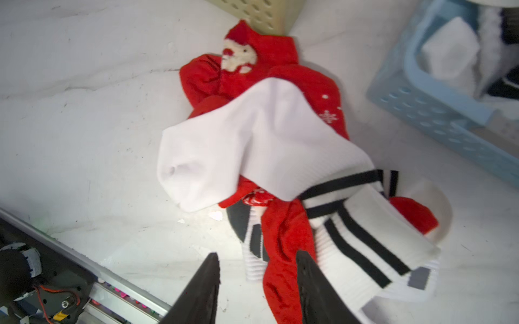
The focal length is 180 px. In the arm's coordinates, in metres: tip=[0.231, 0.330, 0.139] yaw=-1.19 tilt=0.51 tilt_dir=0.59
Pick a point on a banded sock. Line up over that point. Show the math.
Banded sock: at (364, 241)
Going straight down, the gripper lands at: (267, 217)
Gap right in the image: about 0.081 m
Gap up in the image: about -0.011 m
Image right, in the arm's axes = (cos(yaw), sin(yaw)) = (cos(-1.19), sin(-1.19)) = (0.372, -0.928)
Image up, in the arm's axes = (-sin(yaw), cos(yaw)) = (0.928, 0.372)
Move = gap right * image right + gap up * image up = 0.081 * (0.372, -0.928) + (-0.011) * (0.928, 0.372) = (0.020, -0.079) m
Goal = tip + move = (0.231, 0.330) + (0.020, -0.079) = (0.251, 0.251) m
Distance to move = sqrt(0.020^2 + (-0.079)^2) = 0.081 m
Lined up before moving (within 0.02 m)? 0.081 >= 0.02, so no
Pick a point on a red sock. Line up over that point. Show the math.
Red sock: at (281, 233)
Going straight down, the gripper lands at: (267, 217)
Gap right in the image: about 0.013 m
Gap up in the image: about -0.013 m
Image right, in the arm's axes = (cos(yaw), sin(yaw)) = (cos(-1.19), sin(-1.19)) = (0.372, -0.928)
Image up, in the arm's axes = (-sin(yaw), cos(yaw)) = (0.928, 0.372)
Move = gap right * image right + gap up * image up = 0.013 * (0.372, -0.928) + (-0.013) * (0.928, 0.372) = (-0.007, -0.017) m
Goal = tip + move = (0.231, 0.330) + (-0.007, -0.017) = (0.224, 0.313) m
Distance to move = sqrt((-0.007)^2 + (-0.017)^2) = 0.018 m
Lined up before moving (within 0.02 m)? 0.018 < 0.02, so yes
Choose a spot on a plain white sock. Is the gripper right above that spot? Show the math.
Plain white sock: at (252, 140)
Going straight down, the gripper lands at: (267, 217)
Gap right in the image: about -0.012 m
Gap up in the image: about 0.067 m
Image right, in the arm's axes = (cos(yaw), sin(yaw)) = (cos(-1.19), sin(-1.19)) = (0.372, -0.928)
Image up, in the arm's axes = (-sin(yaw), cos(yaw)) = (0.928, 0.372)
Move = gap right * image right + gap up * image up = -0.012 * (0.372, -0.928) + 0.067 * (0.928, 0.372) = (0.058, 0.036) m
Goal = tip + move = (0.231, 0.330) + (0.058, 0.036) = (0.289, 0.366) m
Distance to move = sqrt(0.058^2 + 0.036^2) = 0.068 m
Lined up (within 0.02 m)? 0.068 >= 0.02, so no
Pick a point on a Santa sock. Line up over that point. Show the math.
Santa sock: at (238, 56)
Going straight down, the gripper lands at: (267, 217)
Gap right in the image: about -0.031 m
Gap up in the image: about 0.156 m
Image right, in the arm's axes = (cos(yaw), sin(yaw)) = (cos(-1.19), sin(-1.19)) = (0.372, -0.928)
Image up, in the arm's axes = (-sin(yaw), cos(yaw)) = (0.928, 0.372)
Move = gap right * image right + gap up * image up = -0.031 * (0.372, -0.928) + 0.156 * (0.928, 0.372) = (0.133, 0.087) m
Goal = tip + move = (0.231, 0.330) + (0.133, 0.087) = (0.364, 0.417) m
Distance to move = sqrt(0.133^2 + 0.087^2) = 0.159 m
Lined up before moving (within 0.02 m)? 0.159 >= 0.02, so no
